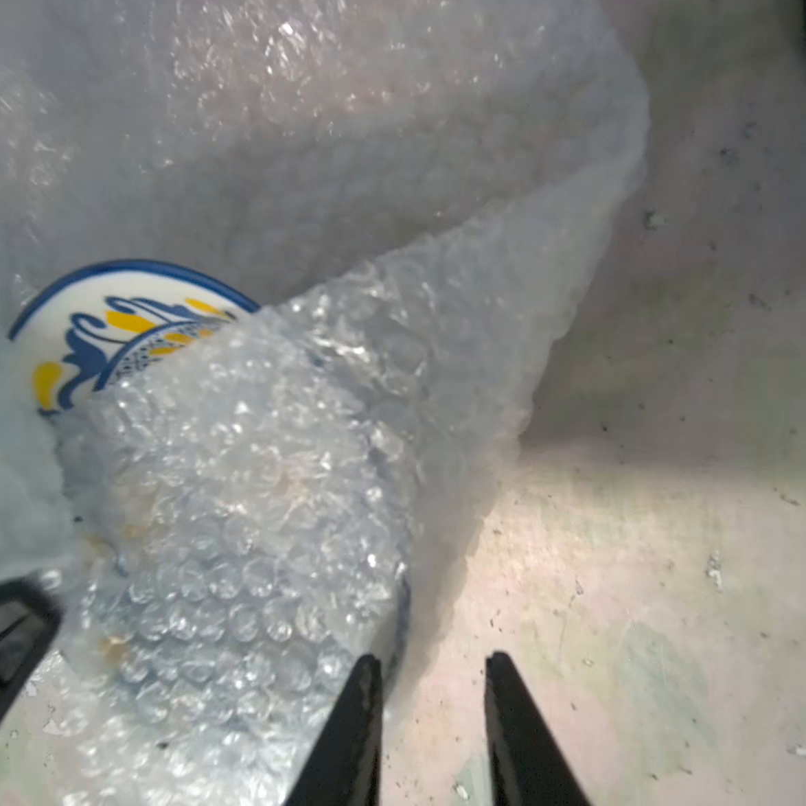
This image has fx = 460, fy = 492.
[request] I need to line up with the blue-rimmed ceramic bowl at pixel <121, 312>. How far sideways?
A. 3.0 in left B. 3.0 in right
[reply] A
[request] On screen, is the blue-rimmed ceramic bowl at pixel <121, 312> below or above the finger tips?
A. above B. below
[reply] A
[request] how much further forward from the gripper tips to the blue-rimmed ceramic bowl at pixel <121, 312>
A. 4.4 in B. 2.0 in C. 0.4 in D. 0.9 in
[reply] B
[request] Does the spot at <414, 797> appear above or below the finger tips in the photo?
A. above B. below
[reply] B
